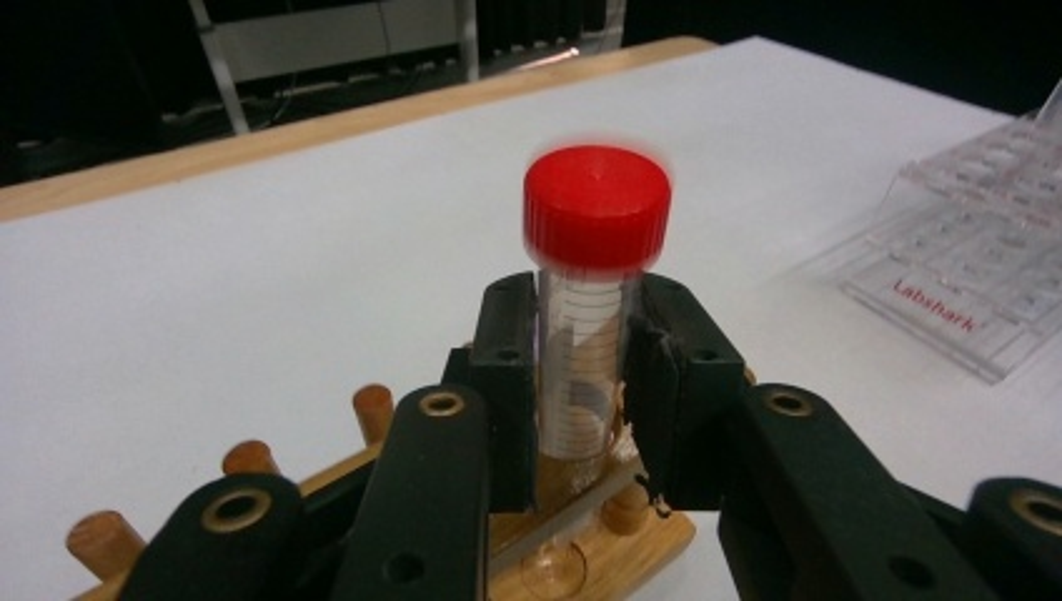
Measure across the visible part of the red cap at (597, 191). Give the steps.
Actual size ≈ 1.6 cm
Edges: (597, 146), (597, 274)
Size in pixels = 274 − 146 = 128 px
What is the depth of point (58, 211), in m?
0.33
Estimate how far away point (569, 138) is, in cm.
41.7
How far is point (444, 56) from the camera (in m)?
2.23
